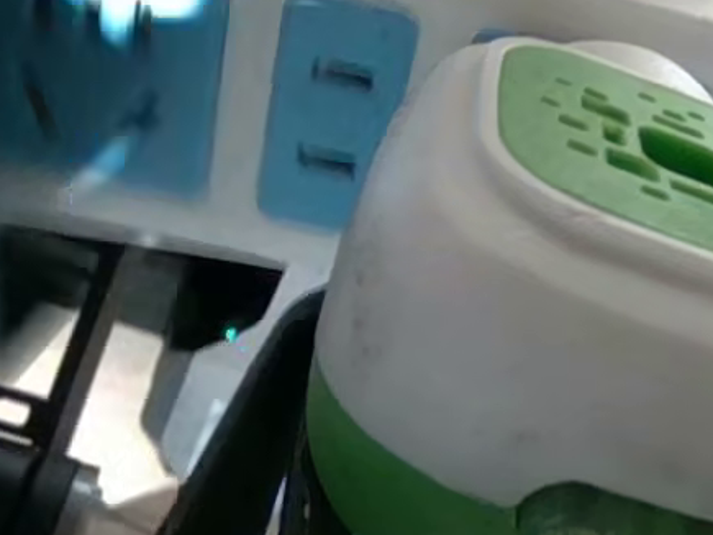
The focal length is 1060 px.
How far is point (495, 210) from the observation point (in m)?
0.088

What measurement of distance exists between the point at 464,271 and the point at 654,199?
0.061 ft

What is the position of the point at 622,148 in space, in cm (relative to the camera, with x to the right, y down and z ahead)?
(2.4, -1.1, 9.6)

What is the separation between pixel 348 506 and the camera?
0.095 meters

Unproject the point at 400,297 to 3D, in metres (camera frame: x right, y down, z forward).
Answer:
(0.004, 0.003, 0.088)

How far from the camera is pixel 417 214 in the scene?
3.53 inches

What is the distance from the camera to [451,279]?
0.282 feet

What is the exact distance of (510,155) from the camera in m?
0.090

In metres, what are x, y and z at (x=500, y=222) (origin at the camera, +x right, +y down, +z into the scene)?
(0.012, -0.004, 0.087)

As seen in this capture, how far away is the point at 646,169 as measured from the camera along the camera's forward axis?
95 millimetres

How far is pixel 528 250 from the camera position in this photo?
85mm

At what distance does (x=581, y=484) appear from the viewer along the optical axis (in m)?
0.084

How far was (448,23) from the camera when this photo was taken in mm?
165
